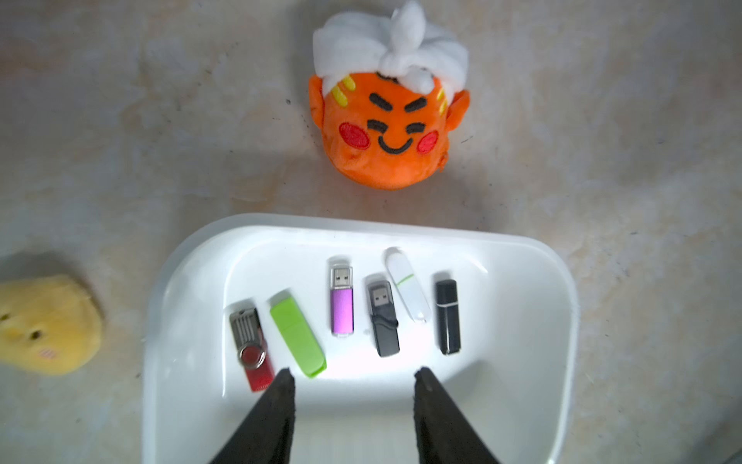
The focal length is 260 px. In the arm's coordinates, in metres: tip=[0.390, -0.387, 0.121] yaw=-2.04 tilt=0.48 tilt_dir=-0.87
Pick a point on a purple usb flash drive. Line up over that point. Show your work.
Purple usb flash drive: pixel (341, 290)
Where the gripper would land: (339, 304)
Gap right in the image ≈ 0.001 m
Gap up in the image ≈ 0.009 m
Image right, in the arm's axes = (cos(yaw), sin(yaw)) = (cos(-2.04), sin(-2.04)) = (-0.452, -0.892)
Image up, in the arm's axes = (-sin(yaw), cos(yaw)) = (0.892, -0.452)
Move = gap right * image right + gap up * image up = 0.001 * (-0.452, -0.892) + 0.009 * (0.892, -0.452) = (0.008, -0.005) m
New position = tip + move = (0.390, -0.387) + (0.008, -0.005) = (0.398, -0.392) m
Length of the move = sqrt(0.008^2 + (-0.005)^2) = 0.009 m
Lined up before the move (within 0.02 m)? 0.009 < 0.02, so yes
